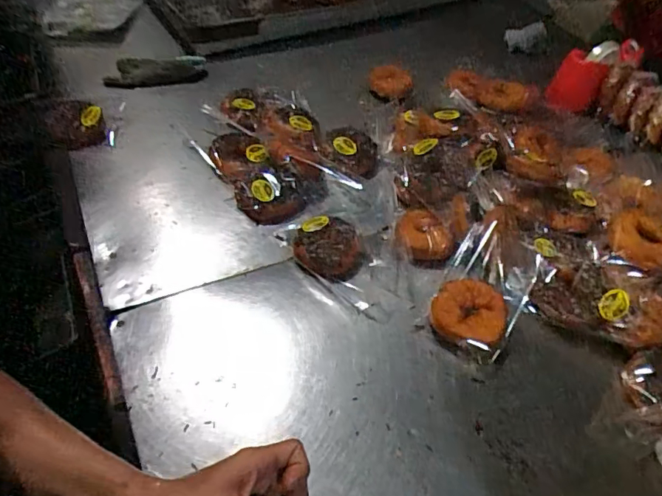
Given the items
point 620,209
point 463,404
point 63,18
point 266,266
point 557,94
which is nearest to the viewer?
point 463,404

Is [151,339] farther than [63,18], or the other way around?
[63,18]

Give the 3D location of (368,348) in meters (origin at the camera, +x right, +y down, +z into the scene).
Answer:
(0.048, 0.129, 0.639)

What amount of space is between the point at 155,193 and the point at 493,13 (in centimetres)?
76.8

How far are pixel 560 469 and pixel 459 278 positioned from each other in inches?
10.48

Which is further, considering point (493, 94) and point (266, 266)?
point (493, 94)

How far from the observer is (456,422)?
0.591 metres

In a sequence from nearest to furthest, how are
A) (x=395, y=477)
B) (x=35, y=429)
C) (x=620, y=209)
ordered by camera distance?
(x=35, y=429), (x=395, y=477), (x=620, y=209)

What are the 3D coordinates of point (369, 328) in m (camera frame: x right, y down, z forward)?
(0.050, 0.106, 0.658)

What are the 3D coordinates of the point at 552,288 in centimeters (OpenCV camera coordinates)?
(29.9, 5.5, 67.3)

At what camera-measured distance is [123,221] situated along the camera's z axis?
75.0 cm

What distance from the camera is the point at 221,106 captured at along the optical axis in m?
0.918

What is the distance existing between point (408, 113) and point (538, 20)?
0.436 m

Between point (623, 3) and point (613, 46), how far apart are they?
6.91 inches

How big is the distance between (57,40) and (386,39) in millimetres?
732

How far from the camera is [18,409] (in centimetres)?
37.9

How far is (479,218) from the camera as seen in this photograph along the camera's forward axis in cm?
73.5

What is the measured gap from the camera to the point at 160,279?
68.7 centimetres

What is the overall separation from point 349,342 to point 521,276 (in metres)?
0.258

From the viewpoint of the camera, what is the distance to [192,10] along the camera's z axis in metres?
1.224

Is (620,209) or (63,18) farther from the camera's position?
(63,18)

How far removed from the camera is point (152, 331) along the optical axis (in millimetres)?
638

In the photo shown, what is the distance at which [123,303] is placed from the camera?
66.0 centimetres
